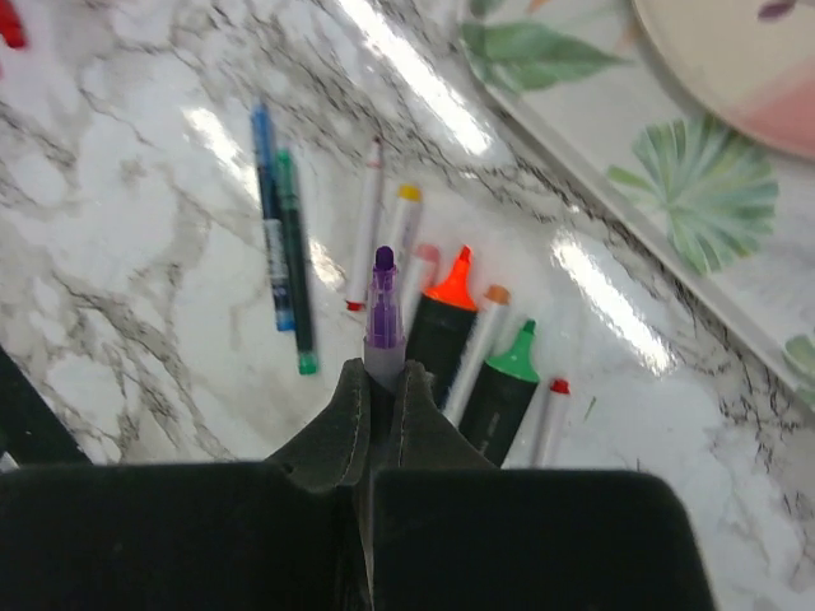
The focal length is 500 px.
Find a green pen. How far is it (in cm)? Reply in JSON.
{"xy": [287, 177], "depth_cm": 25.1}
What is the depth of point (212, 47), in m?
0.256
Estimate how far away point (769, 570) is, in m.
0.240
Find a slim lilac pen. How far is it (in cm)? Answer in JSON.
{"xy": [383, 343], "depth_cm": 12.3}
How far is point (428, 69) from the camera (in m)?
0.238
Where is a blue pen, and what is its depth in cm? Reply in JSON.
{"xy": [261, 121], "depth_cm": 25.0}
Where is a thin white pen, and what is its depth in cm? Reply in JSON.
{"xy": [372, 191], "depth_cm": 24.3}
